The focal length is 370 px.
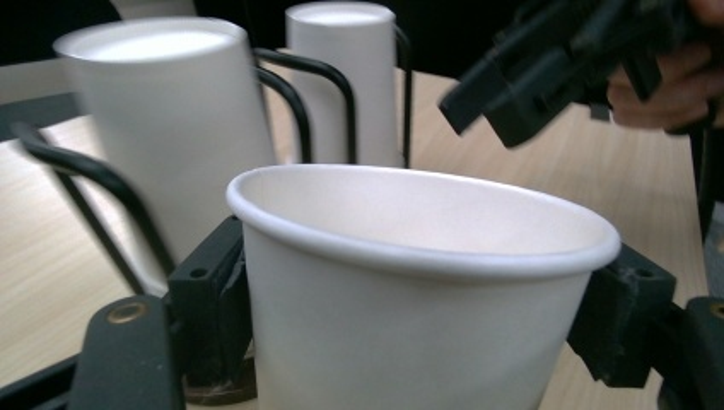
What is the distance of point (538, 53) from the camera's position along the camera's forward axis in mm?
205

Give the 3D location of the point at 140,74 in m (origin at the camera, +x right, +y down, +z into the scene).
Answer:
(-0.063, -0.037, 0.104)

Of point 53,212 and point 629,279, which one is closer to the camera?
point 629,279

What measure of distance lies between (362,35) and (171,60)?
99mm

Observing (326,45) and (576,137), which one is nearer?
(326,45)

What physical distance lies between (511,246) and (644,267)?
1.13 inches

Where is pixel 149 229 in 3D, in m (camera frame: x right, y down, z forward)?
(-0.067, 0.008, 0.116)

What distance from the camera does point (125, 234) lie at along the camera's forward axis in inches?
10.60

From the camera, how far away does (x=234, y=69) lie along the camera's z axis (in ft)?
0.401

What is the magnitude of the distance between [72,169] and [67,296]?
0.556 feet

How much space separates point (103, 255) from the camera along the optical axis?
0.253 meters

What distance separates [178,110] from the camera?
0.366ft

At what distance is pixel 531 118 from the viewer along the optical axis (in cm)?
15.3

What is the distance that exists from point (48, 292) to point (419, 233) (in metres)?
0.247

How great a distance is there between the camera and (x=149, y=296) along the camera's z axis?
67mm

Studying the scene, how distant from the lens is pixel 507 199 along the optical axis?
0.095 metres

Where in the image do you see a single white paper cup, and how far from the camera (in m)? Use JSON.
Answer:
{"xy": [410, 282], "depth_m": 0.050}

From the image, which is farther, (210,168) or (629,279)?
(210,168)
